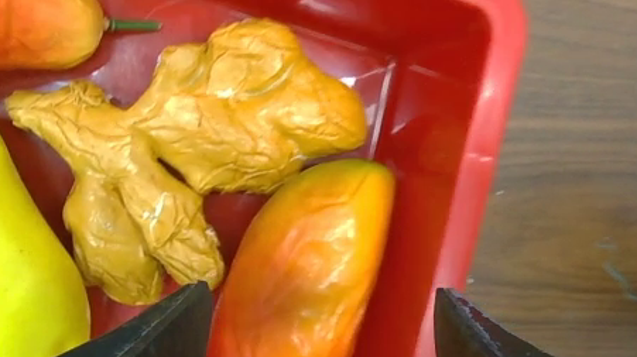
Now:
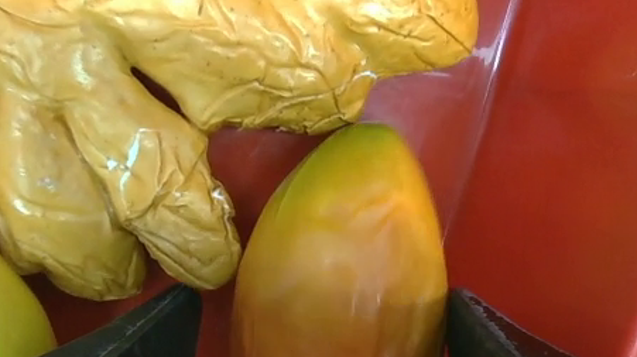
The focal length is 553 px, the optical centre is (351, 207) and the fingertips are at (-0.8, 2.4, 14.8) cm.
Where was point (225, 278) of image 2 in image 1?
[214, 285]
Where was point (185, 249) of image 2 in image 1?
[189, 265]
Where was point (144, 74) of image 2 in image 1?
[165, 161]
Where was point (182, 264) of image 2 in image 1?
[187, 276]
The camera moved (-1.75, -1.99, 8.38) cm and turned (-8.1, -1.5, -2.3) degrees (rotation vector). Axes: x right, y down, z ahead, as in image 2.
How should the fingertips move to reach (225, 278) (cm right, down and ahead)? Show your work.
In image 1: (214, 285)
Lens distortion: small
Corrected for the turn = (214, 285) rotated by (8.1, 1.5, 2.3) degrees = (229, 201)
Shift in y = 201 - 278 = -77 px
Pixels from centre = 201 - 207 = -6 px
Depth = (focal length * move down - pixels from centre * move ahead) / shift = (553 * (-1.99) - (-6) * 8.38) / (-77) = (-1100.47 - (-50.28)) / (-77) = -1050.19 / (-77) = 13.6 cm
Right of the camera = (x - centre x) * depth / focal length = (225 - 351) * 13.6 / 553 = -3.1 cm
Down from the camera = (y - centre y) * depth / focal length = (278 - 207) * 13.6 / 553 = 1.7 cm
From the fingertips = (right, down, depth) - fingertips = (-3.1, 1.7, 13.6) - (-0.8, 2.4, 14.8) = (-2.3, -0.7, -1.2) cm
Between the fingers? maybe
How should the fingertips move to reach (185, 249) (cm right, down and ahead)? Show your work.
In image 1: (189, 265)
Lens distortion: small
Corrected for the turn = (189, 265) rotated by (8.1, 1.5, 2.3) degrees = (205, 180)
Shift in y = 180 - 249 = -69 px
Pixels from centre = 180 - 207 = -27 px
Depth = (focal length * move down - pixels from centre * move ahead) / shift = (553 * (-1.99) - (-27) * 8.38) / (-69) = (-1100.47 - (-226.26)) / (-69) = -874.21 / (-69) = 12.7 cm
Right of the camera = (x - centre x) * depth / focal length = (185 - 351) * 12.7 / 553 = -3.8 cm
Down from the camera = (y - centre y) * depth / focal length = (249 - 207) * 12.7 / 553 = 1.0 cm
From the fingertips = (right, down, depth) - fingertips = (-3.8, 1.0, 12.7) - (-0.8, 2.4, 14.8) = (-3.0, -1.4, -2.1) cm
Between the fingers? no
